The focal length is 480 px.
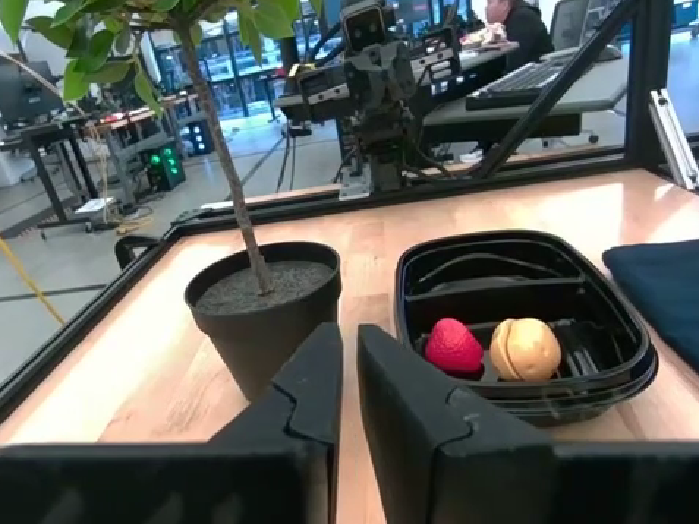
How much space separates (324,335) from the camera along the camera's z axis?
0.099m

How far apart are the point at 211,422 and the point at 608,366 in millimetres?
290

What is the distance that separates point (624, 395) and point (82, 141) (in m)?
4.969

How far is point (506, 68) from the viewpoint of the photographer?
4.652 ft

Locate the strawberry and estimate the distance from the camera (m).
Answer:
(452, 347), 0.350 m

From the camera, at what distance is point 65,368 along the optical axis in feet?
1.534

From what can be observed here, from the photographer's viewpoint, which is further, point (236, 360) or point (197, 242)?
point (197, 242)

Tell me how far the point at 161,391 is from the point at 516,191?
56.4 centimetres

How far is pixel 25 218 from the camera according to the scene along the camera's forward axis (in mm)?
4707

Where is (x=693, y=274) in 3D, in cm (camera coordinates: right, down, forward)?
(28.8, 1.1, 42.2)

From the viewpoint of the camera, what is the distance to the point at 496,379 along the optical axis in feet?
1.161

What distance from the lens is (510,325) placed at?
13.67 inches

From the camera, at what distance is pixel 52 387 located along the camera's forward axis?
439 mm

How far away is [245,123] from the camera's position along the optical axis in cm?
534.9

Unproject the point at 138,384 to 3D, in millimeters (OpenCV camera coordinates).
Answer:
(-197, 114, 423)

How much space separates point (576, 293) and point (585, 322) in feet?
0.079

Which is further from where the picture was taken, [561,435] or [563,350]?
[563,350]

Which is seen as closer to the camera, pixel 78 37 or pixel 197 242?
pixel 78 37
